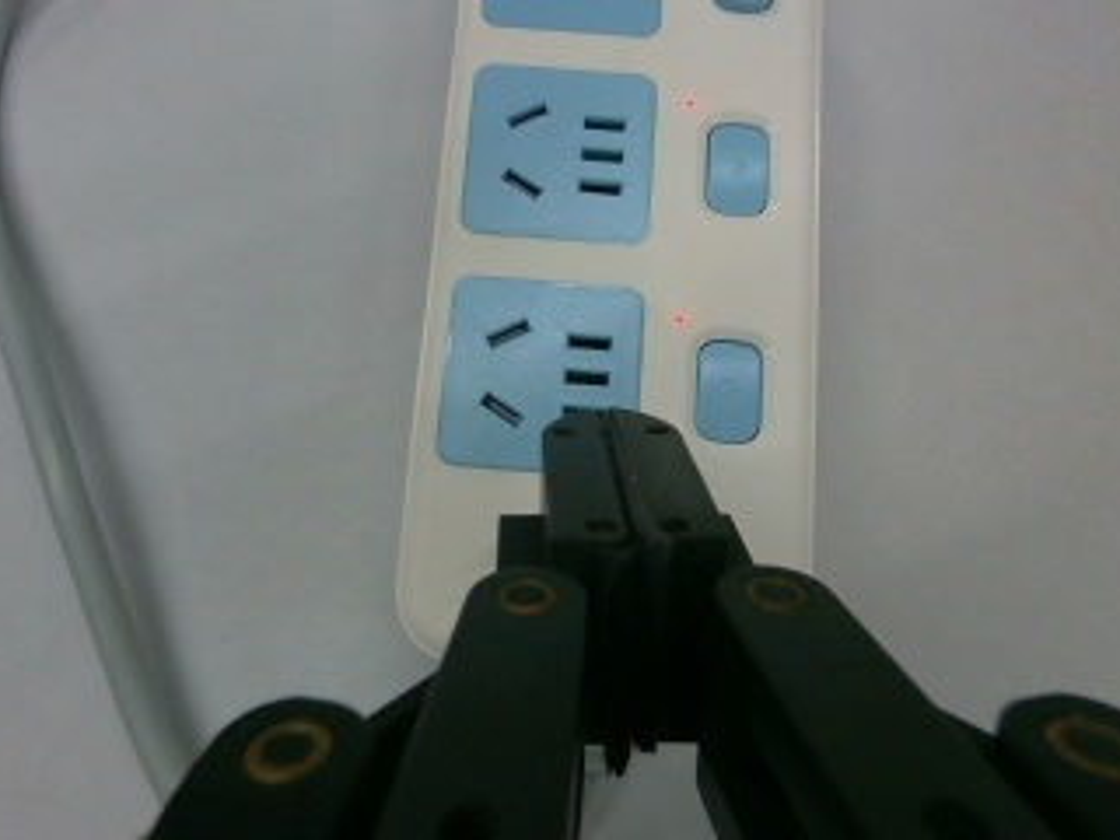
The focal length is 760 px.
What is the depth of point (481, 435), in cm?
13.1
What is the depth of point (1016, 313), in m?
0.167
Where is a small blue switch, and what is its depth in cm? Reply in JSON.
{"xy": [729, 362], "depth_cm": 13.4}
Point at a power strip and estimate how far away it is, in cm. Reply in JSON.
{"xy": [621, 271], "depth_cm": 13.7}
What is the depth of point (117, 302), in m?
0.166
